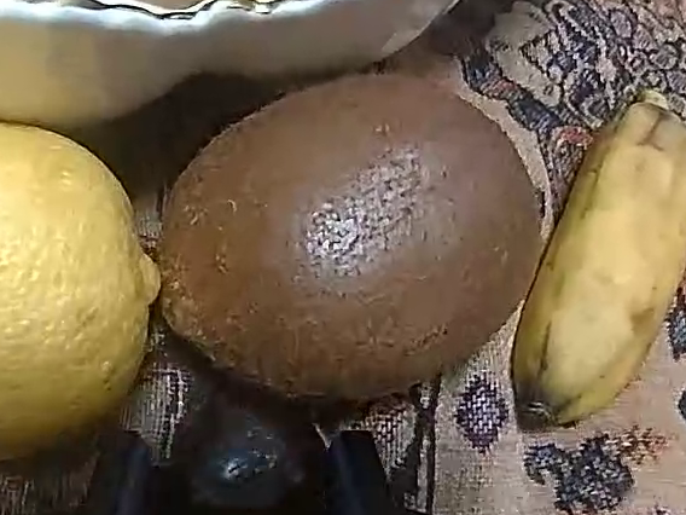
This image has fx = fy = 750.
- If every pixel's y is replaced by the image height minus y, which side of the short yellow banana-like fruit at (626, 231) does the brown round fruit at (352, 236) land on, left or right?
a. left
b. right
- a. left
- Sliding the brown round fruit at (352, 236) toward the short yellow banana-like fruit at (626, 231)? Push it right or left, as the camera sees it?
a. left
b. right
- b. right
